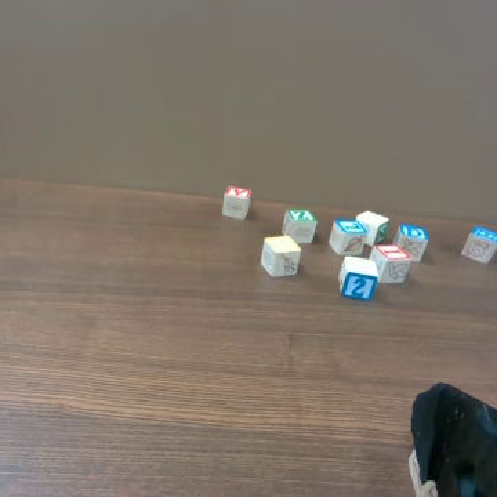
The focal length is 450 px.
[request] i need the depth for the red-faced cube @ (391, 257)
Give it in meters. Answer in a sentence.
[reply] The z-distance from the camera to the red-faced cube @ (391, 257) is 0.460 meters.
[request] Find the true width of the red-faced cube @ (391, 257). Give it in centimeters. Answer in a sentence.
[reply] The red-faced cube @ (391, 257) is roughly 3.5 centimeters across.
